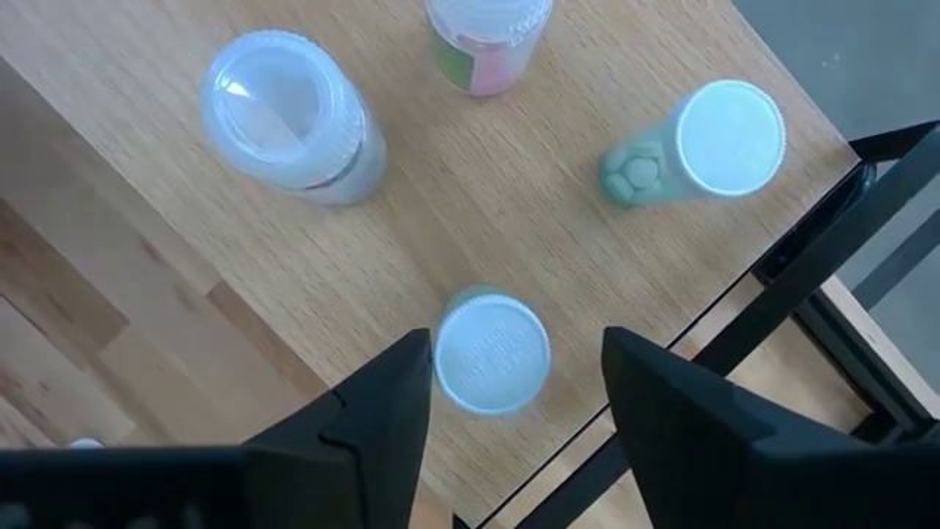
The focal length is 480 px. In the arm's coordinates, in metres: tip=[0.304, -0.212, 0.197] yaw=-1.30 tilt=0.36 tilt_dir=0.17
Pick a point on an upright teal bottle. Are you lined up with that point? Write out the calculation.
Upright teal bottle: pixel (494, 354)
Spot straight below the gripper: (525, 347)
Gap right in the image: about -0.008 m
Gap up in the image: about -0.001 m
Image right, in the arm's axes = (cos(yaw), sin(yaw)) = (cos(-1.30), sin(-1.30)) = (0.267, -0.964)
Image up, in the arm's axes = (-sin(yaw), cos(yaw)) = (0.964, 0.267)
Move = gap right * image right + gap up * image up = -0.008 * (0.267, -0.964) + (-0.001) * (0.964, 0.267) = (-0.003, 0.007) m
New position = tip + move = (0.304, -0.212) + (-0.003, 0.007) = (0.301, -0.205) m
Length of the move = sqrt((-0.003)^2 + 0.007^2) = 0.008 m
Lined up (within 0.02 m)? 0.008 < 0.02, so yes
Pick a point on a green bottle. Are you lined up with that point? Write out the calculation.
Green bottle: pixel (705, 143)
Spot straight below the gripper: (525, 347)
Gap right in the image: about 0.040 m
Gap up in the image: about 0.047 m
Image right, in the arm's axes = (cos(yaw), sin(yaw)) = (cos(-1.30), sin(-1.30)) = (0.267, -0.964)
Image up, in the arm's axes = (-sin(yaw), cos(yaw)) = (0.964, 0.267)
Move = gap right * image right + gap up * image up = 0.040 * (0.267, -0.964) + 0.047 * (0.964, 0.267) = (0.056, -0.026) m
New position = tip + move = (0.304, -0.212) + (0.056, -0.026) = (0.360, -0.238) m
Length of the move = sqrt(0.056^2 + (-0.026)^2) = 0.062 m
Lined up (within 0.02 m)? 0.062 >= 0.02, so no
